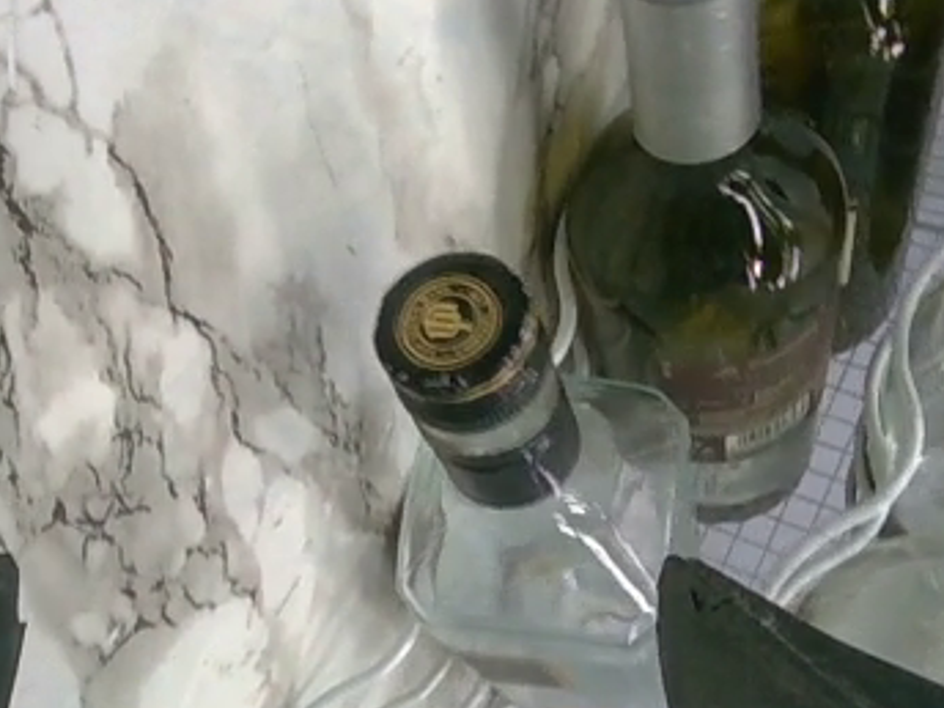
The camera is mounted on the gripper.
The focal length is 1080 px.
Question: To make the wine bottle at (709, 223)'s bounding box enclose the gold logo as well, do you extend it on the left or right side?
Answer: Left

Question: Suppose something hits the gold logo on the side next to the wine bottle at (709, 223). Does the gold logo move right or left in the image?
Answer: Left

